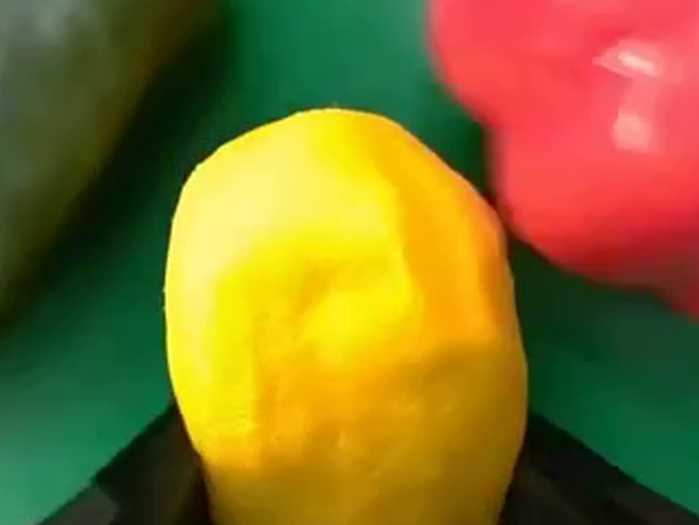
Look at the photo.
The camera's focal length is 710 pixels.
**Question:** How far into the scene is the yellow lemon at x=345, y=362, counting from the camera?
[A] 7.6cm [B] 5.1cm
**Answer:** [A] 7.6cm

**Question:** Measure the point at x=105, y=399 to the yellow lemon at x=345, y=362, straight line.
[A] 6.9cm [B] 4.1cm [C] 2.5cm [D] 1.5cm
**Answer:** [A] 6.9cm

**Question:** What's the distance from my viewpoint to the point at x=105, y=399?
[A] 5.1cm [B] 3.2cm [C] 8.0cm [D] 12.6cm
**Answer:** [D] 12.6cm

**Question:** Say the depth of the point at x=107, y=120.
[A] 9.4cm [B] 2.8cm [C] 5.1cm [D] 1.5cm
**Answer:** [A] 9.4cm

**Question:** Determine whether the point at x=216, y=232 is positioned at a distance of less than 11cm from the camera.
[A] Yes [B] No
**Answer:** [A] Yes

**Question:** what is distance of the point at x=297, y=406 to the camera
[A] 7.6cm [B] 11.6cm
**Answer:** [A] 7.6cm

